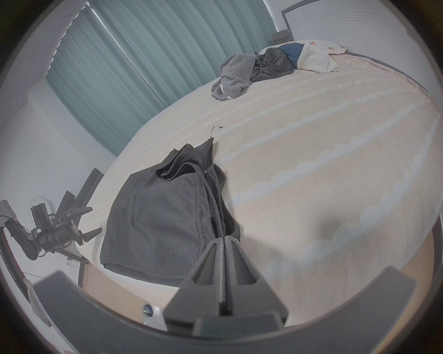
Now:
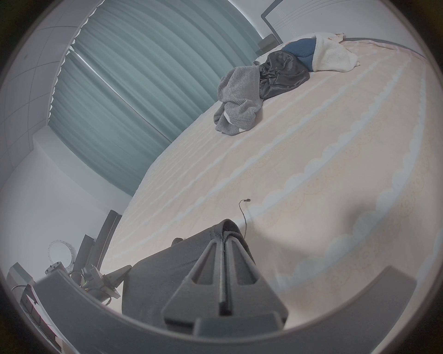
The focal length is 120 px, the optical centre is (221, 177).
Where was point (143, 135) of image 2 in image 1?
[139, 96]
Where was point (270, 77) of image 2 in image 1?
[262, 66]
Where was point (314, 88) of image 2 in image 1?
[288, 79]
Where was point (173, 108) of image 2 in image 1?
[174, 75]
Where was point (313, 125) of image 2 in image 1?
[271, 97]
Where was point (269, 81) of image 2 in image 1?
[260, 68]
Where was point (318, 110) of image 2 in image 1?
[279, 91]
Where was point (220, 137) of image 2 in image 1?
[212, 101]
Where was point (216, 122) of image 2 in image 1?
[212, 90]
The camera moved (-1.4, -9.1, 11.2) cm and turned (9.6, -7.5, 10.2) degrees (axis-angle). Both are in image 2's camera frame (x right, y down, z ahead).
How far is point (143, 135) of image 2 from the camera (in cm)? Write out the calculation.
In image 1: (139, 96)
Lens distortion: too large to triangulate
Depth by eye ≈ 139.5 cm
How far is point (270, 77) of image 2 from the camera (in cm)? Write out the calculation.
In image 1: (262, 66)
Lens distortion: too large to triangulate
Depth by eye ≈ 25.8 cm
